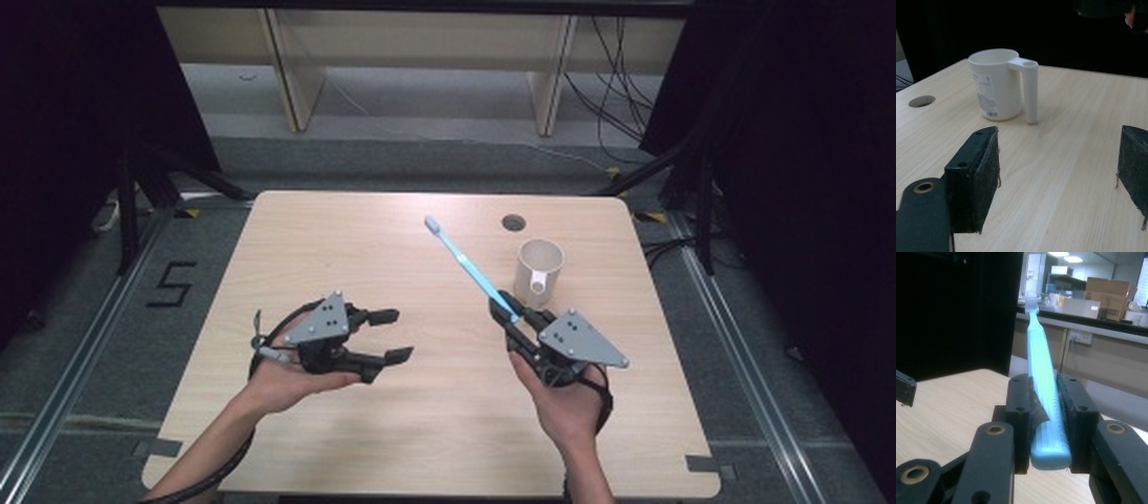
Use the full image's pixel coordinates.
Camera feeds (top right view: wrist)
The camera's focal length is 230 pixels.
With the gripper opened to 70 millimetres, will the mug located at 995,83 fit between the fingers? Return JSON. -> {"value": false}
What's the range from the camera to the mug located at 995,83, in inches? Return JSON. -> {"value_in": 13.0}
